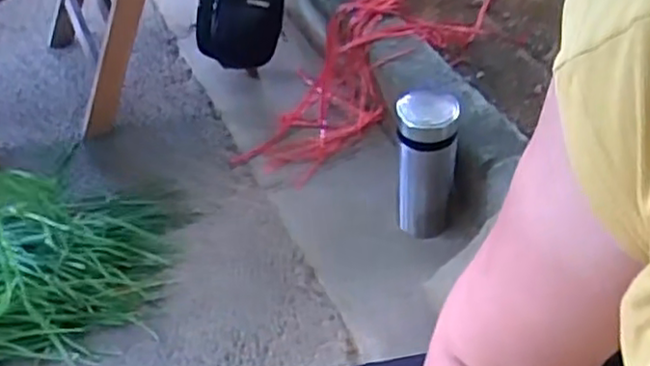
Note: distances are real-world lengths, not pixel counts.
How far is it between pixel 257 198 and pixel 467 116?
0.363 meters

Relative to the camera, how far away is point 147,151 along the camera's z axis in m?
1.243

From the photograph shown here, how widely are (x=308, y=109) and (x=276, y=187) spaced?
0.577ft

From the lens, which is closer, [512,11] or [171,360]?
[171,360]

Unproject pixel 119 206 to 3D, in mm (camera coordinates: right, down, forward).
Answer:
(-331, 37, 1147)

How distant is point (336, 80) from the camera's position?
1.268 m

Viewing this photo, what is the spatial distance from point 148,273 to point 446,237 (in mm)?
449

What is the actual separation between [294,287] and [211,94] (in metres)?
0.475

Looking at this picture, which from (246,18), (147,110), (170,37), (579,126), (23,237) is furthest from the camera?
(170,37)

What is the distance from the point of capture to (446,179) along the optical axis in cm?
99.1

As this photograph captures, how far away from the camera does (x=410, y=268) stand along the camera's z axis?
3.421 feet

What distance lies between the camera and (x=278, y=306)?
3.331 ft

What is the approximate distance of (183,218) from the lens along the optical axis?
1.139 metres

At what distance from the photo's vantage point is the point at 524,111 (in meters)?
1.161

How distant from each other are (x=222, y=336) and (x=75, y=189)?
372 mm

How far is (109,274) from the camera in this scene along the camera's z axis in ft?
3.477

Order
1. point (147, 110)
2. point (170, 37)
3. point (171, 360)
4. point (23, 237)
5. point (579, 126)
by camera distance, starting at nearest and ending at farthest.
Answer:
1. point (579, 126)
2. point (171, 360)
3. point (23, 237)
4. point (147, 110)
5. point (170, 37)

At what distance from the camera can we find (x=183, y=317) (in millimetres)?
1013

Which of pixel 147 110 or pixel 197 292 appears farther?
pixel 147 110

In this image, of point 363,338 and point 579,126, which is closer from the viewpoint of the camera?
point 579,126

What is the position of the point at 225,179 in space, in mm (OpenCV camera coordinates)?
(-169, -7, 1202)

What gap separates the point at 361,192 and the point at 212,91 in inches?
15.52

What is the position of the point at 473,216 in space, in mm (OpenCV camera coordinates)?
(222, 50, 1050)
